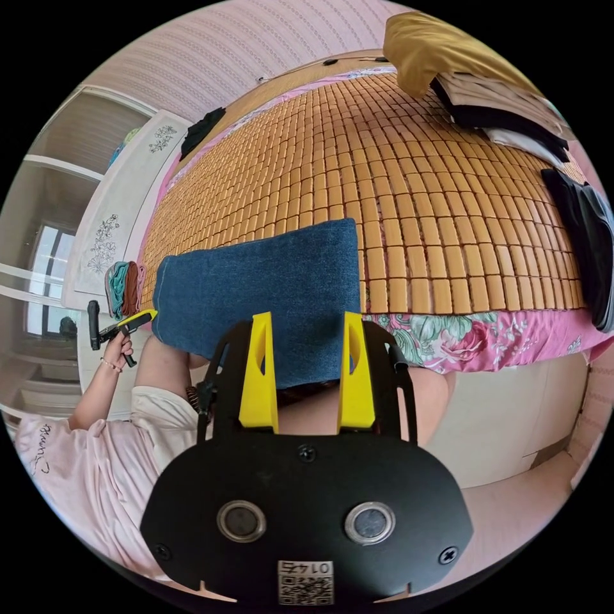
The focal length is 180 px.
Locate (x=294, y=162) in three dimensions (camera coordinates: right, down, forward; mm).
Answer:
(-29, -297, 278)

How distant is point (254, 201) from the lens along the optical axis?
0.313 meters

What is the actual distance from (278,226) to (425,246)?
21.7cm

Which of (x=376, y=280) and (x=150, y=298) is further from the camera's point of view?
(x=150, y=298)

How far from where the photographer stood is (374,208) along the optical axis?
200mm

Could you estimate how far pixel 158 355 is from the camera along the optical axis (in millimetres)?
405

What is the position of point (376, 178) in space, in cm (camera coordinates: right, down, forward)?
(9.5, -19.3, 20.2)

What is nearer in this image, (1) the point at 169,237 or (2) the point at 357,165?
(2) the point at 357,165

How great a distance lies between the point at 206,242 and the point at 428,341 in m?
0.475

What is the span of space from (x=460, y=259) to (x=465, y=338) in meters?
0.087

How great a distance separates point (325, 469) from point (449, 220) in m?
0.254

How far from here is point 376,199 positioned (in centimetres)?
20.1

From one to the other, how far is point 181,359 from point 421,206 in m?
0.662

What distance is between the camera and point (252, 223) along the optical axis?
0.994 feet

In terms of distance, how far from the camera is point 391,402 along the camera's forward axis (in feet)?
0.210

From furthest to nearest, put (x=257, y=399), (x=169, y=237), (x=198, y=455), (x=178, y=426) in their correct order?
(x=169, y=237)
(x=178, y=426)
(x=257, y=399)
(x=198, y=455)

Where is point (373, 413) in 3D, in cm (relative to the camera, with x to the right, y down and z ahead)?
(2.5, 3.8, 6.1)

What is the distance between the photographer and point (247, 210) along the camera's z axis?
1.040 feet

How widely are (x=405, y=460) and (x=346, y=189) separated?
0.291 meters

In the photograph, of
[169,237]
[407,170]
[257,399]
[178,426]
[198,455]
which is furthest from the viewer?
[169,237]

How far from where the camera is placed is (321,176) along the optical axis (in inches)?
9.61

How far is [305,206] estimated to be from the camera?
0.249 m

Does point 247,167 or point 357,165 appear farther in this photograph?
point 247,167
